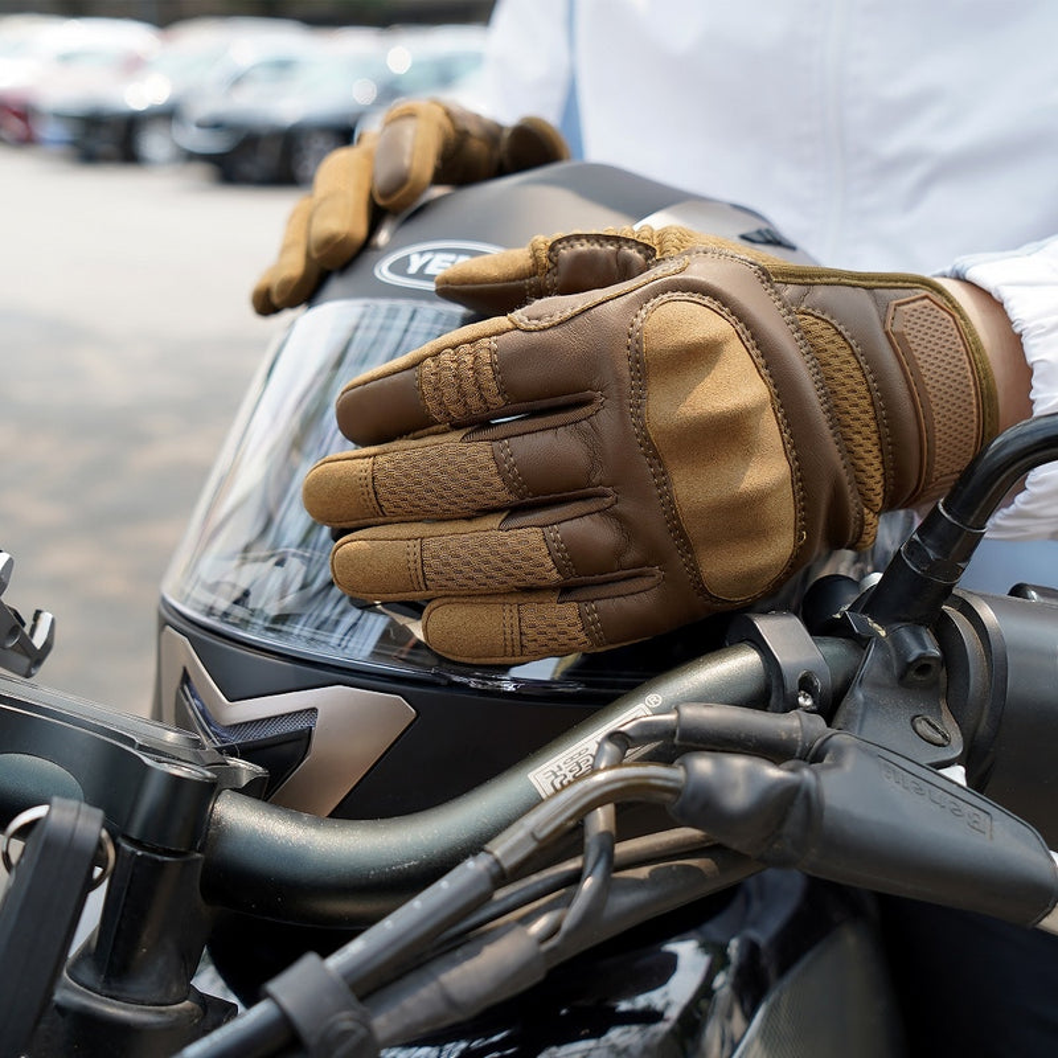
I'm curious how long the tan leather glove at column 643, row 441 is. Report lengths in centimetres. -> about 21 centimetres
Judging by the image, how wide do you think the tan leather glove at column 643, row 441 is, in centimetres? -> about 12 centimetres
